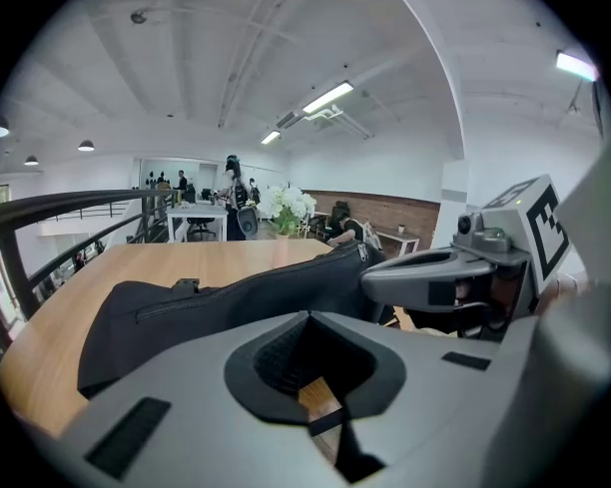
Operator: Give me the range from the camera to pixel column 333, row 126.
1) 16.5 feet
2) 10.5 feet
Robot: 2)
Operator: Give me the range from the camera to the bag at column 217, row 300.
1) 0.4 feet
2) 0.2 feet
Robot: 1)
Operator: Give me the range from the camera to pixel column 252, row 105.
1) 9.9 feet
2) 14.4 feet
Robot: 1)
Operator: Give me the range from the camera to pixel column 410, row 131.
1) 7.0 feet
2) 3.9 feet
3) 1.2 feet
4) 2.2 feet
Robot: 1)
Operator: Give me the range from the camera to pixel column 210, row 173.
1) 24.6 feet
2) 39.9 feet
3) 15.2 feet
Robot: 3)
